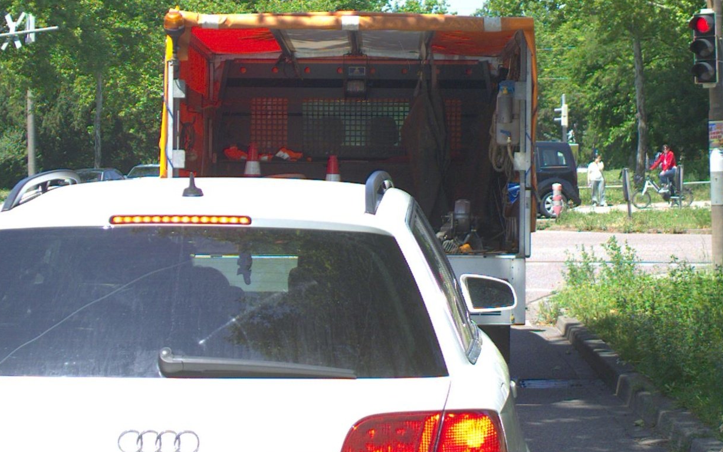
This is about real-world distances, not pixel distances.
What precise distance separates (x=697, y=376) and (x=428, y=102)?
3.98 meters

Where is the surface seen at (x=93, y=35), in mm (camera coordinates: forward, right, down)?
(77381, -10312, -7263)

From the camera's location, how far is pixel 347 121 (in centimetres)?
1505

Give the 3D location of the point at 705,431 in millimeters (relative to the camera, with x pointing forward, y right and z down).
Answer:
(10564, 1785, 1055)

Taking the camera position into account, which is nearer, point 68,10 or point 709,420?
point 709,420

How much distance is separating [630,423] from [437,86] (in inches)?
117

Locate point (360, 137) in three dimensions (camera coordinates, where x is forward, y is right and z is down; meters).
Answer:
(15.05, -0.01, -0.66)

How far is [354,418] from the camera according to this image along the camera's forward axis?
4.35 meters

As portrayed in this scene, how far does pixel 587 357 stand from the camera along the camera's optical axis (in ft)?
50.4

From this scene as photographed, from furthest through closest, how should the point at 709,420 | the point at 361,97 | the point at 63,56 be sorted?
the point at 63,56, the point at 361,97, the point at 709,420

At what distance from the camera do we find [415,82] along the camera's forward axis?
1498 cm

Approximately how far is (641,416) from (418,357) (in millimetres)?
7858

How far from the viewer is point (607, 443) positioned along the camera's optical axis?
10864 mm

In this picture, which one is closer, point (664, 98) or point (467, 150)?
point (467, 150)

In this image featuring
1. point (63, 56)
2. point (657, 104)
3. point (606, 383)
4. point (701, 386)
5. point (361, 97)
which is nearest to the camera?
point (701, 386)

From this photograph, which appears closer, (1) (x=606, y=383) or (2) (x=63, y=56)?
(1) (x=606, y=383)

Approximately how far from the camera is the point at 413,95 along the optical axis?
1502 centimetres

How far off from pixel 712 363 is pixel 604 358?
3.26m

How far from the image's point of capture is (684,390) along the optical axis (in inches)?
461

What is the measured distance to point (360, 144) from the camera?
15.0m

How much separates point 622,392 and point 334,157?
2.95 metres

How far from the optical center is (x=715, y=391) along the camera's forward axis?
37.1ft

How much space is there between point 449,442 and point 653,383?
8.18 meters
